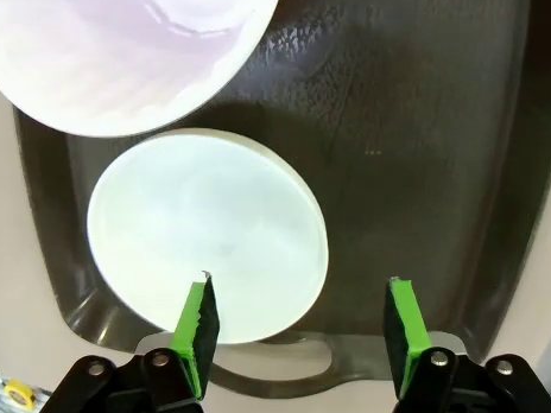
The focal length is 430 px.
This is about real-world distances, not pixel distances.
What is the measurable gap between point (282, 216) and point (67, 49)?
0.359 feet

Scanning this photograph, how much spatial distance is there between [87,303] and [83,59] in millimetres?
206

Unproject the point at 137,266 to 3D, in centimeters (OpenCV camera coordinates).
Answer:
(-6.8, 3.0, 20.4)

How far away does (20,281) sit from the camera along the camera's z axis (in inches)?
11.87

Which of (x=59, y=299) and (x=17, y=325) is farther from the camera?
(x=17, y=325)

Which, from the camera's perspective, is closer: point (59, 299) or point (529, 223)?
point (529, 223)

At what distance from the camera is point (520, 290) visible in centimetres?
25.6

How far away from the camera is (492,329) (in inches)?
9.42

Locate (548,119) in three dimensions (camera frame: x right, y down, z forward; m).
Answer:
(0.136, -0.042, 0.182)

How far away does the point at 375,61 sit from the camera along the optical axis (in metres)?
0.196

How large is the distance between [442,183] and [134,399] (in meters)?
0.189

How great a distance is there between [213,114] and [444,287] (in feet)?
0.574

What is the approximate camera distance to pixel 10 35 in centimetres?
10.6

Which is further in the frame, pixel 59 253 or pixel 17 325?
pixel 17 325

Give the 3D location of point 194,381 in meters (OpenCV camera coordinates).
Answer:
(-0.021, 0.046, 0.105)

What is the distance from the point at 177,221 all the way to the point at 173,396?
11.5cm

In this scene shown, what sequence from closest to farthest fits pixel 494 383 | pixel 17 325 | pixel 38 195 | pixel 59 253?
pixel 494 383
pixel 38 195
pixel 59 253
pixel 17 325

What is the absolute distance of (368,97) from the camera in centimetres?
20.5

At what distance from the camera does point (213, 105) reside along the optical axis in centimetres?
21.5

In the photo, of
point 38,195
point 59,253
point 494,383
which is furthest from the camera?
point 59,253

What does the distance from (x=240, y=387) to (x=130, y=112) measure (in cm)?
21.8

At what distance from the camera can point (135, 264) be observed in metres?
0.204

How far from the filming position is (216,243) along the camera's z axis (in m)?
0.199
